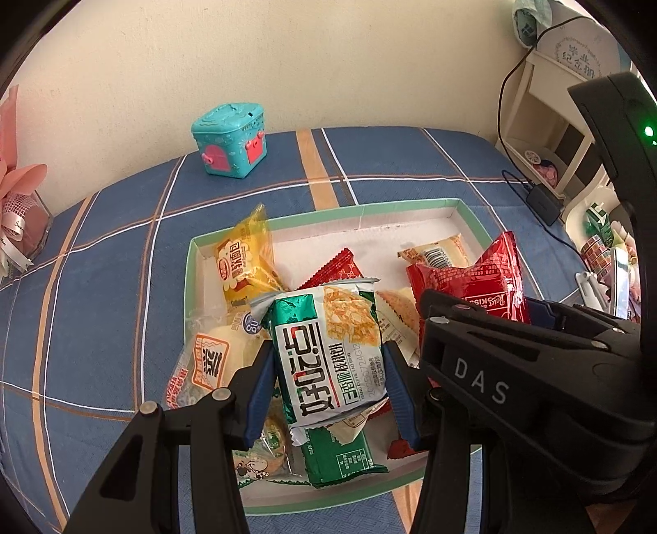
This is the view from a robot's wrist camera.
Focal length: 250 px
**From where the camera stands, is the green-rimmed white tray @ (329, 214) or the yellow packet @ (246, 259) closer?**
The yellow packet.

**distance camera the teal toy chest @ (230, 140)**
Around 24.2 cm.

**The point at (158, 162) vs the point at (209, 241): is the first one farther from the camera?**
Yes.

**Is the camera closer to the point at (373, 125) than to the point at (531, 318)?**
No.

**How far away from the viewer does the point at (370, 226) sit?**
Around 25.4 cm.

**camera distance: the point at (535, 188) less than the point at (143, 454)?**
No.

